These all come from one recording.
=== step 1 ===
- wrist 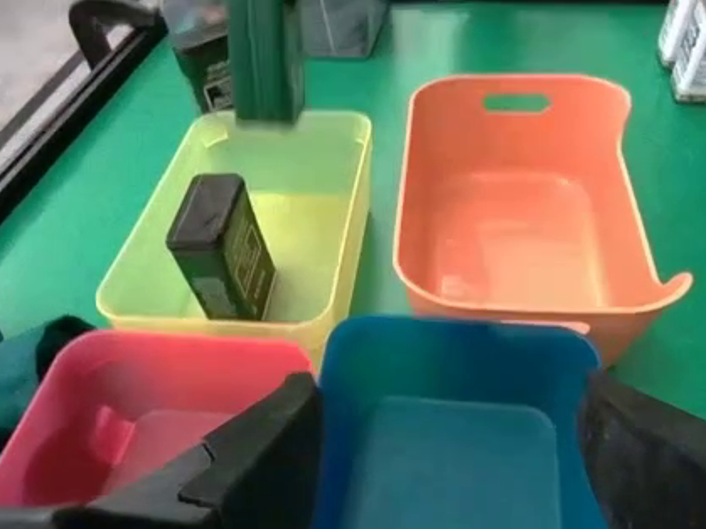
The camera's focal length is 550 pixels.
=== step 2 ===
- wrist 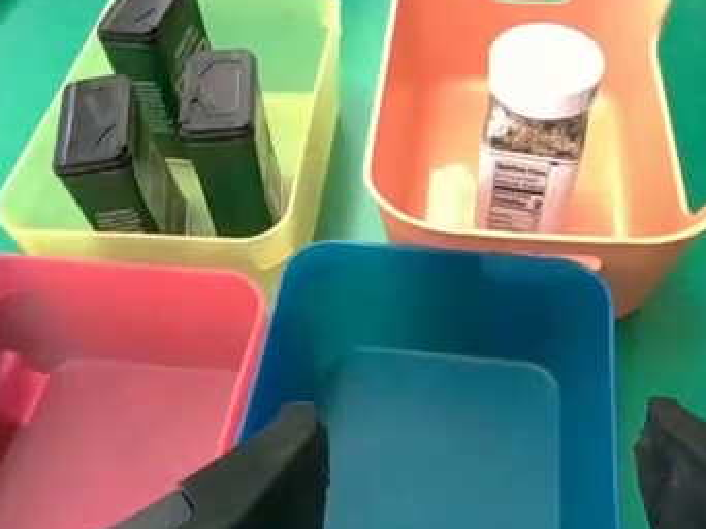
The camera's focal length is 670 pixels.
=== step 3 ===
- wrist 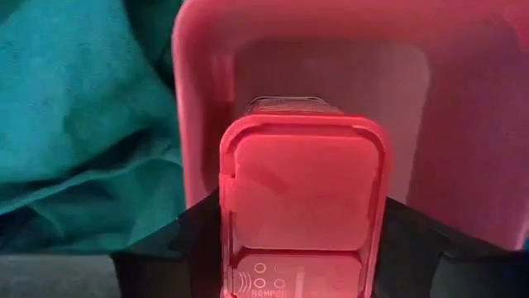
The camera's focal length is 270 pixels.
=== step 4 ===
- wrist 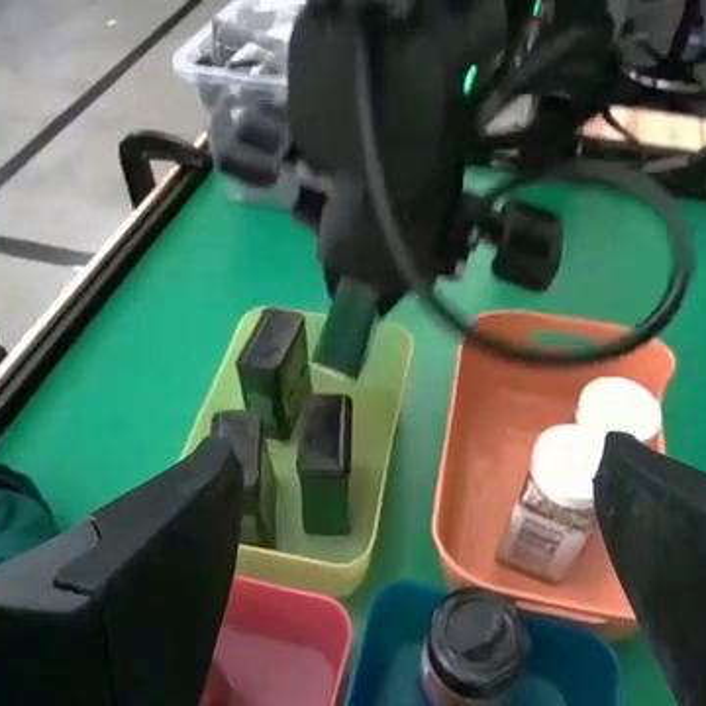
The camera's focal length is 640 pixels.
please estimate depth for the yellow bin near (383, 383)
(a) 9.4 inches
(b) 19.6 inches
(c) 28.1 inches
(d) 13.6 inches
(b)
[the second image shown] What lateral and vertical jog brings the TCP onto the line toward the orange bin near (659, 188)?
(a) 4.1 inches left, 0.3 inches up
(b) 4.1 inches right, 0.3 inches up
(b)
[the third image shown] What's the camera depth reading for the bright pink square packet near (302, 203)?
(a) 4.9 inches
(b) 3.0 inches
(b)
